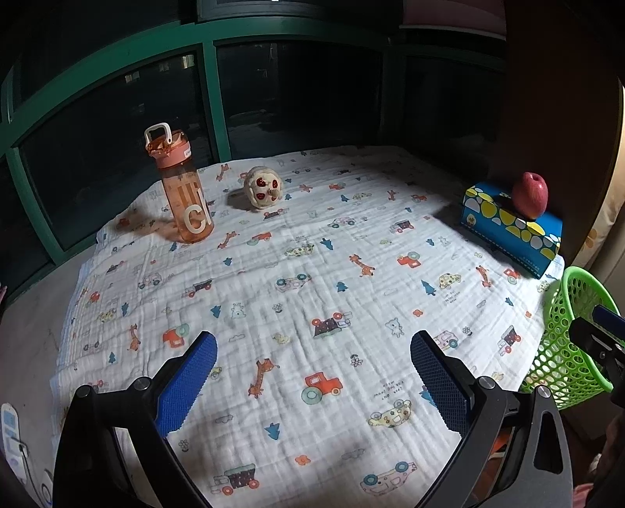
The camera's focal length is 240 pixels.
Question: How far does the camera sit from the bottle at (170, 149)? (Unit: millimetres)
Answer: 304 millimetres

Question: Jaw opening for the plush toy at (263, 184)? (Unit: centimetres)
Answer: 7.8 centimetres

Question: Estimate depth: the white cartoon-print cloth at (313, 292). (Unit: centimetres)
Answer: 33.8 centimetres

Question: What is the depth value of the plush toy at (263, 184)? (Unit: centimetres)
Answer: 45.8 centimetres

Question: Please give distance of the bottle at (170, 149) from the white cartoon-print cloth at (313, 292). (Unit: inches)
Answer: 12.7 inches

